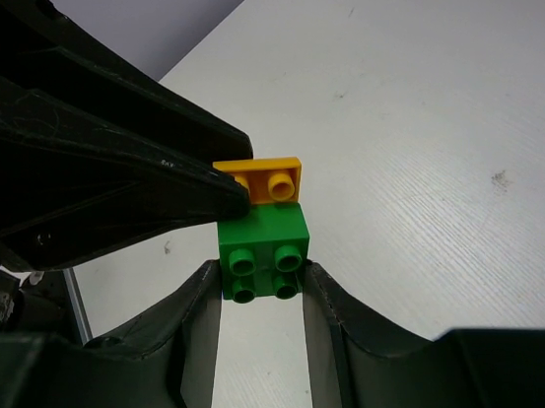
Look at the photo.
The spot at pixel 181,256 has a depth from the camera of 45.2 cm.
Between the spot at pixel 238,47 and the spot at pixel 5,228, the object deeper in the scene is the spot at pixel 238,47.
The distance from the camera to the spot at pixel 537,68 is 36.6 cm.
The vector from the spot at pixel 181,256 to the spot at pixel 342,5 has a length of 38.4 cm.
